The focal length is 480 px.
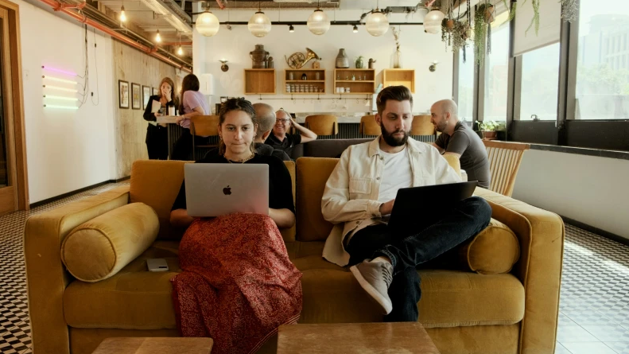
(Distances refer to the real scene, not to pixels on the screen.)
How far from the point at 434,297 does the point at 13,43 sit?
5.91 meters

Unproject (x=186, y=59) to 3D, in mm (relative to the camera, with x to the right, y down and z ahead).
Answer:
(-3629, -3336, 13694)

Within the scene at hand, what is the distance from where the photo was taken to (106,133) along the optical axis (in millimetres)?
8882

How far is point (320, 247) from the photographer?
8.12 ft

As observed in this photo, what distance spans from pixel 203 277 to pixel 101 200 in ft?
2.63

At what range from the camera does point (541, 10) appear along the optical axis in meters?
6.02

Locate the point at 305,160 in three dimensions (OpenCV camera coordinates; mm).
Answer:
(-48, -91, 2636)

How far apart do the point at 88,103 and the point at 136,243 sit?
686 centimetres

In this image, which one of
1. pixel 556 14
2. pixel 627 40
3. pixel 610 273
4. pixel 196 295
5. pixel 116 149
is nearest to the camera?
pixel 196 295

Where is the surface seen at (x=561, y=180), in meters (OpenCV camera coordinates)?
(2.69, 0.04, 5.31)

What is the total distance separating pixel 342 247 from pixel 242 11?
827 centimetres

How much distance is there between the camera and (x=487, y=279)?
197 cm

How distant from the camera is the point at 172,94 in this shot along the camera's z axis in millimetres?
6433

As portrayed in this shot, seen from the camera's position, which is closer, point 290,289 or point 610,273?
point 290,289

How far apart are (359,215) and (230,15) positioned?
8283 millimetres

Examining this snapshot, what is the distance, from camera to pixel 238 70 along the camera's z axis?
9.74 meters

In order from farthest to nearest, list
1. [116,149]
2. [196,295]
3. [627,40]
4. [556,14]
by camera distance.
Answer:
1. [116,149]
2. [556,14]
3. [627,40]
4. [196,295]

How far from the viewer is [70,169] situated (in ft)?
24.0

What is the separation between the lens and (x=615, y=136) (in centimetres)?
474

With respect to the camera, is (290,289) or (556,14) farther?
(556,14)

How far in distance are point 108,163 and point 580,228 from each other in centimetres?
776

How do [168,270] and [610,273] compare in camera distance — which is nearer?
[168,270]

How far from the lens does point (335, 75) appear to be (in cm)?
964
